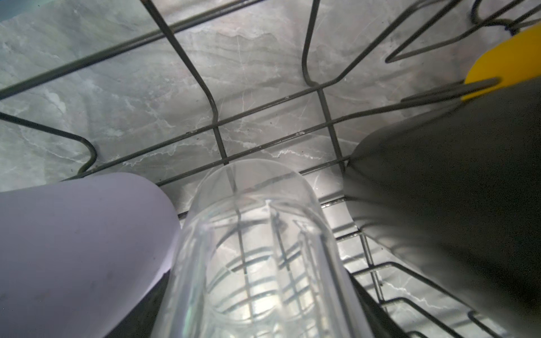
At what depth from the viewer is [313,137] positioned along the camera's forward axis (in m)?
0.157

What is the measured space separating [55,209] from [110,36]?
0.509ft

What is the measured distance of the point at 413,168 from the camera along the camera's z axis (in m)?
0.074

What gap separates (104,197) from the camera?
0.325ft

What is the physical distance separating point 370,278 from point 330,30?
196 mm

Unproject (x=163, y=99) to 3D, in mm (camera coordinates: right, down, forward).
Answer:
(-82, -57, 161)

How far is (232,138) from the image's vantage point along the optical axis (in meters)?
0.159

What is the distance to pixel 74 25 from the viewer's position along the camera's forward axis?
0.163 metres

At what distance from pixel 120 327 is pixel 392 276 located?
187mm

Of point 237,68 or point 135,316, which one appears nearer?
point 135,316

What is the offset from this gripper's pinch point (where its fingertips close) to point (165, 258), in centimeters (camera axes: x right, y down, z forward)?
(-5.8, 0.1, 2.4)

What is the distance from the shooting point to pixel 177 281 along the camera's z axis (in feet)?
0.271

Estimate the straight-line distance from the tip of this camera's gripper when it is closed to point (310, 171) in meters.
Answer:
0.092

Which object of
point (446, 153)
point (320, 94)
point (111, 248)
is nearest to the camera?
point (446, 153)

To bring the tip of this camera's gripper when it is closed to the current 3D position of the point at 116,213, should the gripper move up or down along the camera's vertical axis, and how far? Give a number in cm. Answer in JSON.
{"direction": "up", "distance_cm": 3.1}

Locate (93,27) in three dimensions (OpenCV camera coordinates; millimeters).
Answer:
(-142, -116, 162)

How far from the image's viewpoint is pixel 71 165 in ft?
0.537

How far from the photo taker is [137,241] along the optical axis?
10.0cm

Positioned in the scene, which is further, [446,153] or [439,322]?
[439,322]

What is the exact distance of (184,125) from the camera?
0.526ft

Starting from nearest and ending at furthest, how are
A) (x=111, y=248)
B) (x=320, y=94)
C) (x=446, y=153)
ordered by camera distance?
(x=446, y=153)
(x=111, y=248)
(x=320, y=94)

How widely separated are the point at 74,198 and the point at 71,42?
0.159 m

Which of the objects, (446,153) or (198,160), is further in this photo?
(198,160)

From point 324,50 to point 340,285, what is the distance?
0.160 metres

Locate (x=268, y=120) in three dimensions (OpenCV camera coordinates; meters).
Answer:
(0.008, -0.040, 0.158)

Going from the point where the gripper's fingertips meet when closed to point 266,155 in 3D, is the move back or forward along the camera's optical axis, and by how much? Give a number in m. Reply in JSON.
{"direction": "forward", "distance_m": 0.064}

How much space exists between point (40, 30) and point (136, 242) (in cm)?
20.7
